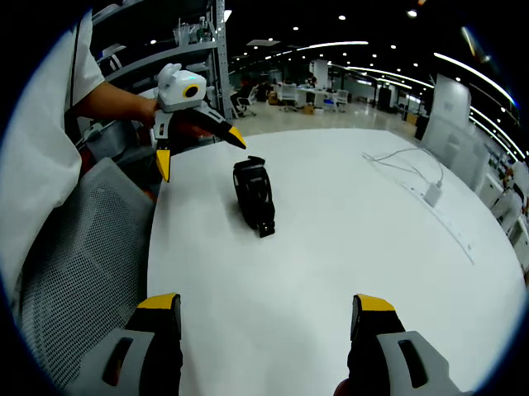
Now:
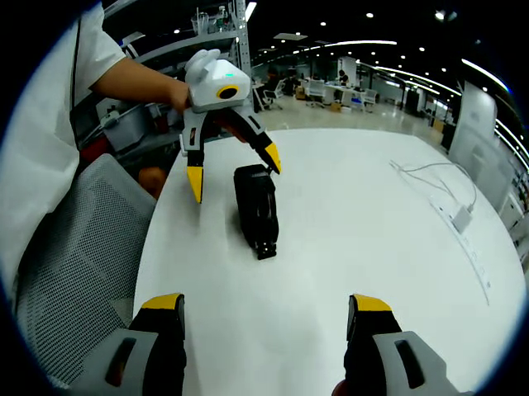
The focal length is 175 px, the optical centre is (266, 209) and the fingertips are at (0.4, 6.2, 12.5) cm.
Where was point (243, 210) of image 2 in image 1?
[242, 198]
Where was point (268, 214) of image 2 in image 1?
[266, 199]
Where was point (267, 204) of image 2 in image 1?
[265, 189]
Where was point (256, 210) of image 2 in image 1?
[258, 194]
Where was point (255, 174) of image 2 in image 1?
[253, 166]
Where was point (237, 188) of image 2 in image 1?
[236, 179]
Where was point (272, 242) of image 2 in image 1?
[270, 221]
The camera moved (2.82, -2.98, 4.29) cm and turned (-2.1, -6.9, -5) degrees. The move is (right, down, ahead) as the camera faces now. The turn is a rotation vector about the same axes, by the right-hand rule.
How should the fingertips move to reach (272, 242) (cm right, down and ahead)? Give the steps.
Match in image 1: (270, 221)
Lens distortion: small
Without the rotation = (270, 221) rotated by (2.1, 6.9, 5) degrees = (290, 216)
Shift in y = 216 - 242 = -26 px
Pixels from centre = 216 - 209 = 7 px
Depth = (focal length × move down - pixels from centre × move ahead) / shift = (175 × (-2.98) - 7 × 4.29) / (-26) = (-521.5 - 30.03) / (-26) = -551.53 / (-26) = 21.2 cm
Right of the camera ≈ 0.6 cm
Down from the camera ≈ 4.1 cm
From the fingertips = (right, down, depth) - fingertips = (0.6, 4.1, 21.2) - (0.4, 6.2, 12.5) = (0.2, -2.1, 8.7) cm
Between the fingers? no
